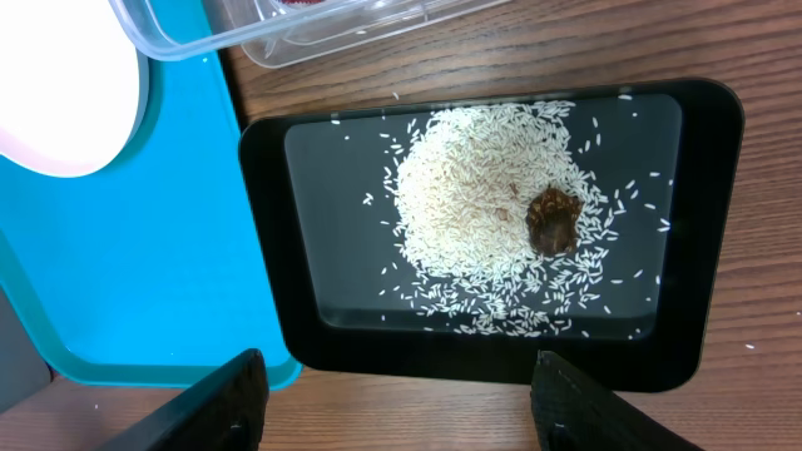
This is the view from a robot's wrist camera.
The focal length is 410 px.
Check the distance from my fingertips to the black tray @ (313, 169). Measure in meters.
It's 0.213 metres.

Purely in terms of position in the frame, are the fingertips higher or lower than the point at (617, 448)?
In the frame, the fingertips appear higher than the point at (617, 448).

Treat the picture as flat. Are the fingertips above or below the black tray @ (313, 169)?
In the picture, the fingertips are below the black tray @ (313, 169).

